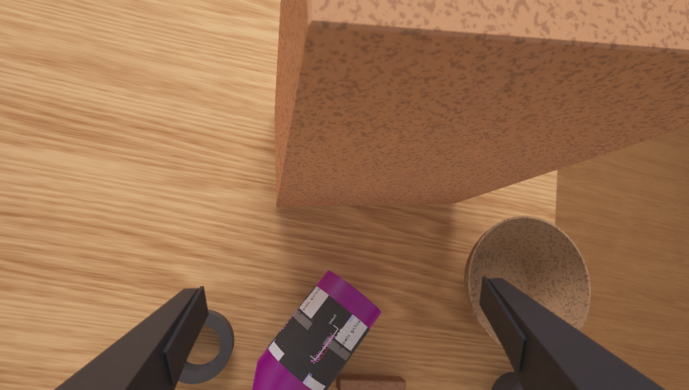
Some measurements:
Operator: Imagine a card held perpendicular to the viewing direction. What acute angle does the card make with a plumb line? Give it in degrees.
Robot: 75 deg
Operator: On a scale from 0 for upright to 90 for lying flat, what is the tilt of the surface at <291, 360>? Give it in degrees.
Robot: 64 deg
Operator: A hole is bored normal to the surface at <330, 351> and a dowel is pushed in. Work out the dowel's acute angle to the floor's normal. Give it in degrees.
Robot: 13 deg
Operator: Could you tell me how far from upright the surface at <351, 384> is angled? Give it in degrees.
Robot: 88 deg
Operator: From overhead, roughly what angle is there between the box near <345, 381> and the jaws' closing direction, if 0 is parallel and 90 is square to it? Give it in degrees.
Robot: 7 deg
